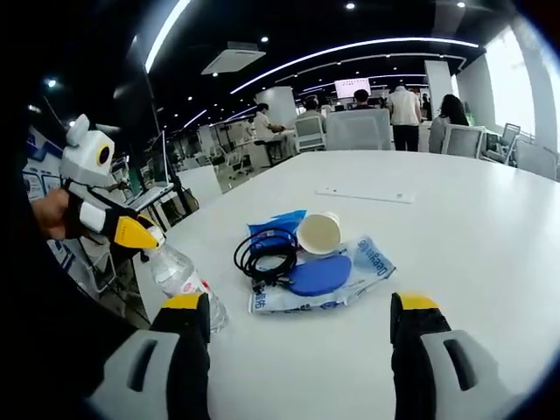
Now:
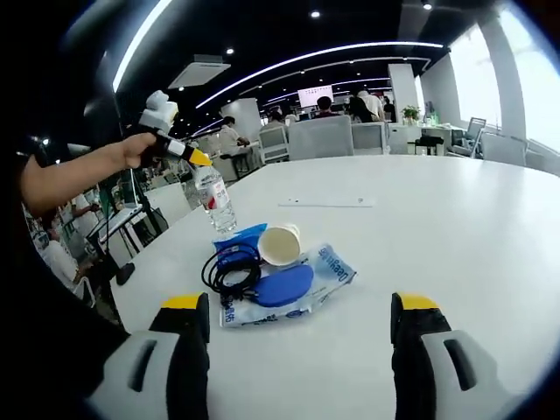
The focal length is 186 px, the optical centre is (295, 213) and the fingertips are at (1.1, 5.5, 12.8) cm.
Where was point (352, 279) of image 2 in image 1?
[390, 274]
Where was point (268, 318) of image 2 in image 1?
[301, 307]
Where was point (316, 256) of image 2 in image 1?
[355, 248]
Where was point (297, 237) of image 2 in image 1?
[339, 226]
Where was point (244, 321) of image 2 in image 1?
[275, 309]
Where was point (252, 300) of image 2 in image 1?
[286, 287]
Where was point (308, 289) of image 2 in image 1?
[345, 280]
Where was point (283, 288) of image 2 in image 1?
[318, 277]
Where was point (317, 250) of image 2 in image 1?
[356, 242]
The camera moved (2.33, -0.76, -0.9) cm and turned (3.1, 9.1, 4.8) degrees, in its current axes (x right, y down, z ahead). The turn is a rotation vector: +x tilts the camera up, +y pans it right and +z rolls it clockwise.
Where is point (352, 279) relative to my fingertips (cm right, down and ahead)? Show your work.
Match in image 1: (390, 274)
Lens distortion: too large to triangulate
Estimated depth ≈ 27.1 cm
Right of the camera ≈ 9.0 cm
Down from the camera ≈ 10.4 cm
From the fingertips = (right, down, depth) − fingertips = (9.0, 10.4, 27.1) − (1.1, 5.5, 12.8) = (7.9, 4.9, 14.3) cm
Would closing now pinch that exact spot? no
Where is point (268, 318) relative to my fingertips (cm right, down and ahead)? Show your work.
Match in image 1: (301, 307)
Lens distortion: too large to triangulate
Estimated depth ≈ 24.9 cm
Right of the camera ≈ -4.1 cm
Down from the camera ≈ 15.9 cm
From the fingertips = (right, down, depth) − fingertips = (-4.1, 15.9, 24.9) − (1.1, 5.5, 12.8) = (-5.2, 10.4, 12.1) cm
Would closing now pinch that exact spot? no
